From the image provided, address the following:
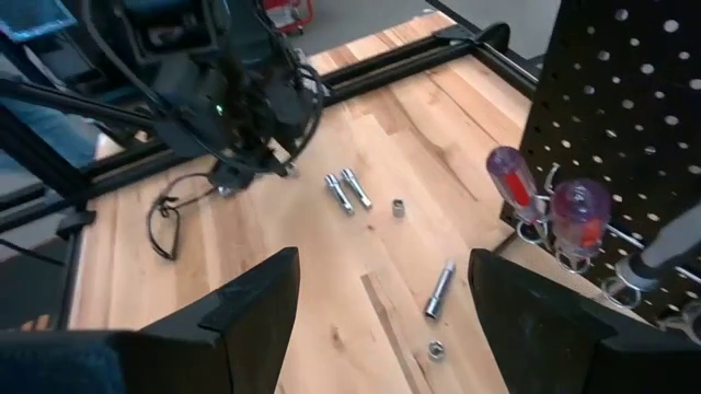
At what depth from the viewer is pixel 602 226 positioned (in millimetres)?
199

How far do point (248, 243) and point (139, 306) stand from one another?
0.153m

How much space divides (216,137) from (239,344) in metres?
0.282

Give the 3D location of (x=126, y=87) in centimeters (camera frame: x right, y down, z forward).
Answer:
(-141.1, -70.2, 219.2)

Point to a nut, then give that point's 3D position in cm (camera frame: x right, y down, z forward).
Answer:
[435, 349], at (8.3, 15.1, 35.4)

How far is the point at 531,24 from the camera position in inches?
86.64

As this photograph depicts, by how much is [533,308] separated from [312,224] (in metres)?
0.414

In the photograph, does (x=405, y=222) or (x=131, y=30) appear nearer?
(x=131, y=30)

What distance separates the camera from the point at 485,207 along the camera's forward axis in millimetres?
448

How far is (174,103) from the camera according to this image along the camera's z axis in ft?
0.928

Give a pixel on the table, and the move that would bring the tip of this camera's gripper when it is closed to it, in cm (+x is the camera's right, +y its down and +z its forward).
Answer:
(348, 190), offset (-1.5, -3.0, 39.4)

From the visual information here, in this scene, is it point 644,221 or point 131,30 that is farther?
point 131,30

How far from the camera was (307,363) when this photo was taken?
367 mm

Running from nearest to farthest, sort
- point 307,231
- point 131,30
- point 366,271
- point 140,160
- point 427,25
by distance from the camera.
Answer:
1. point 131,30
2. point 366,271
3. point 307,231
4. point 140,160
5. point 427,25

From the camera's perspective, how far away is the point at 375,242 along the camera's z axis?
44.3cm

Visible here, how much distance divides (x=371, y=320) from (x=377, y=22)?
252.2 cm

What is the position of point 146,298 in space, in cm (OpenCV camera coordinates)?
(-26.3, 12.7, 44.9)

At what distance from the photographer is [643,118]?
0.227 metres

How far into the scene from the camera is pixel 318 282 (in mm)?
423
